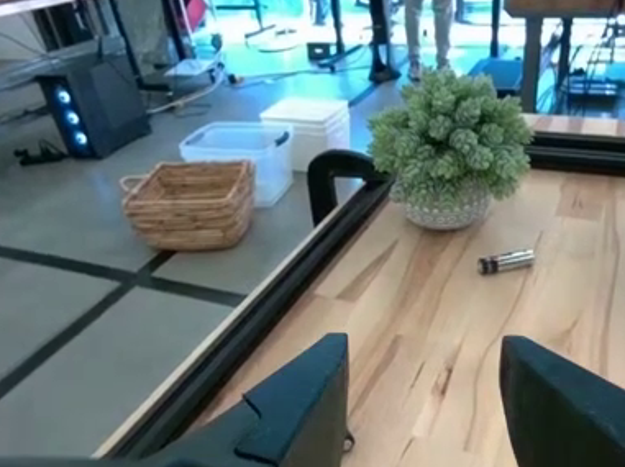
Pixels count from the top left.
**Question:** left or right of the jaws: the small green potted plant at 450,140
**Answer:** Right

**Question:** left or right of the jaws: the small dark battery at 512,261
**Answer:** Right

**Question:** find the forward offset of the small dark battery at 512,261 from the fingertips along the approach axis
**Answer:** 34.5 cm

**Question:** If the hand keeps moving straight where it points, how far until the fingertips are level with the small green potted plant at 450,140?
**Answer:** 36.4 cm

